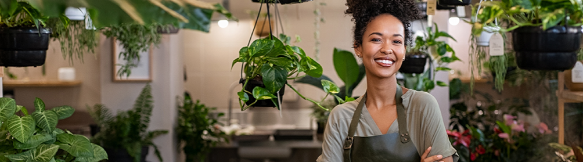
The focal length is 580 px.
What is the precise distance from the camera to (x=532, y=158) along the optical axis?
126 inches

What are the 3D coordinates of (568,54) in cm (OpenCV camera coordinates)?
(51, -5, 107)

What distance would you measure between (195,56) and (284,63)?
4.38 metres

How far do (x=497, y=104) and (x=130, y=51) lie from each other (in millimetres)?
2490

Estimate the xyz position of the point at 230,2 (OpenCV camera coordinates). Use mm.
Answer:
(-630, -810, 5916)

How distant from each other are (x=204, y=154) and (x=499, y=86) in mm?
2614

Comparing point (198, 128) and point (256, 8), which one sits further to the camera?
point (256, 8)

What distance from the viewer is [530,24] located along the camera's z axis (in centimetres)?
104

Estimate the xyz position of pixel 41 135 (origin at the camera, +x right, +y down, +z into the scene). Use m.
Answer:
(-0.84, 0.18, 1.92)

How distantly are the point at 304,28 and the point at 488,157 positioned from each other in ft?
9.73

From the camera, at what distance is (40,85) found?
17.7ft

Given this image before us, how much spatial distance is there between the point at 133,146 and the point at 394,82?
8.01 ft

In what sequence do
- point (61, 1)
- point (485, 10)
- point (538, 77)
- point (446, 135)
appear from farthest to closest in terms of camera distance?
point (538, 77), point (446, 135), point (485, 10), point (61, 1)

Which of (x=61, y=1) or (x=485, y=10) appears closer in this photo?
(x=61, y=1)

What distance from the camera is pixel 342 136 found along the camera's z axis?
167 cm

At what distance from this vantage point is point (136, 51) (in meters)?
3.31

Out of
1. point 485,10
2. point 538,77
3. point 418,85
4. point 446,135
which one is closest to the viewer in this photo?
point 485,10

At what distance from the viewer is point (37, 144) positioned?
187cm

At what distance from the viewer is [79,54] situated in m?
2.86

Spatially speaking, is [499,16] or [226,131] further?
[226,131]

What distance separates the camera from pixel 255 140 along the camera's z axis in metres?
5.18

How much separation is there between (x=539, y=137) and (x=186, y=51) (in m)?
3.75

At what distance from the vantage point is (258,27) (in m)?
5.06
